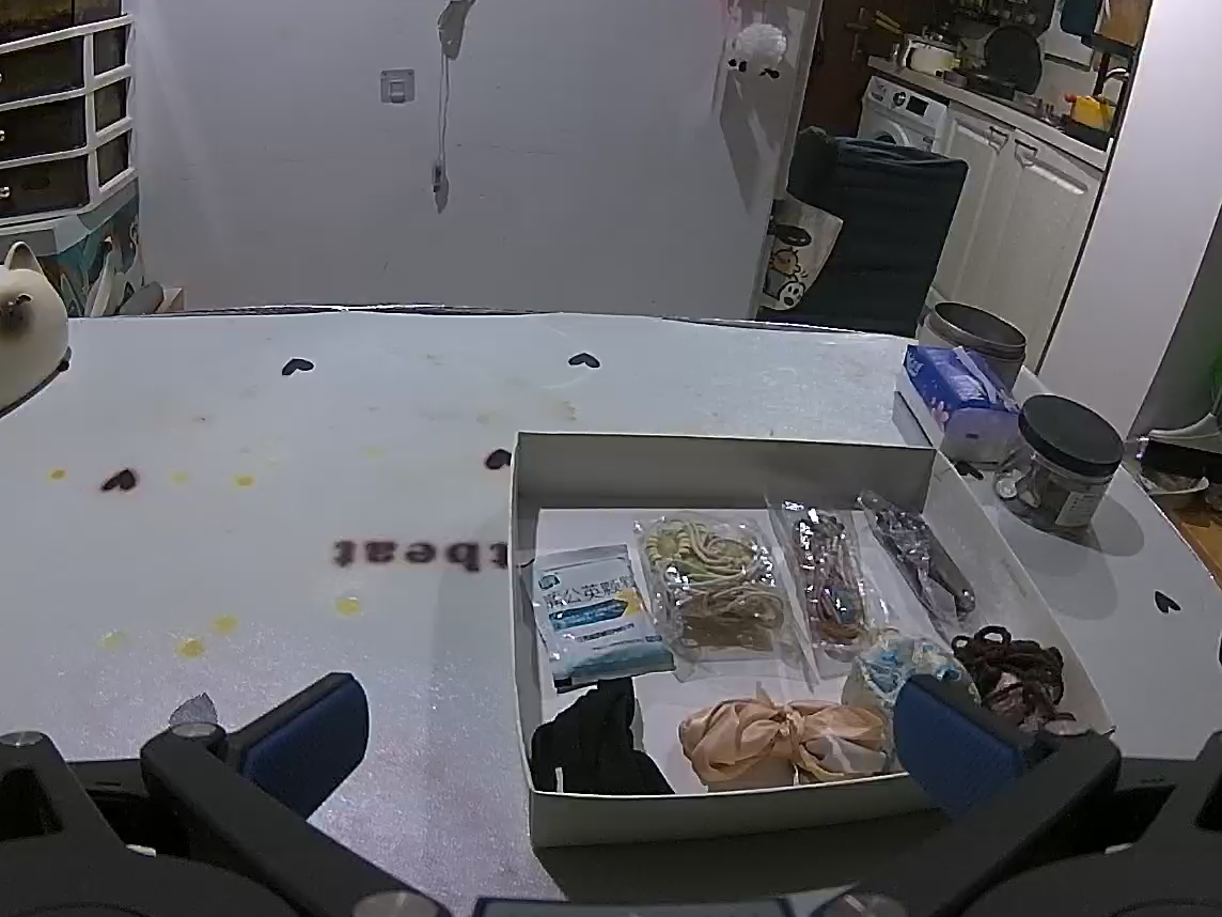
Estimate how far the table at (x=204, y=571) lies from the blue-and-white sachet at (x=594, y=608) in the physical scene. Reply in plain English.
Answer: Taking depth into account, the blue-and-white sachet at (x=594, y=608) and the table at (x=204, y=571) are 25.1 centimeters apart.
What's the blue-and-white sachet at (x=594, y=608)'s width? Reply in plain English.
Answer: The blue-and-white sachet at (x=594, y=608) has a width of 6.7 centimeters.
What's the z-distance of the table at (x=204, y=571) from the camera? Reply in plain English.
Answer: Relative to the camera, the table at (x=204, y=571) sits at a depth of 45.6 centimeters.
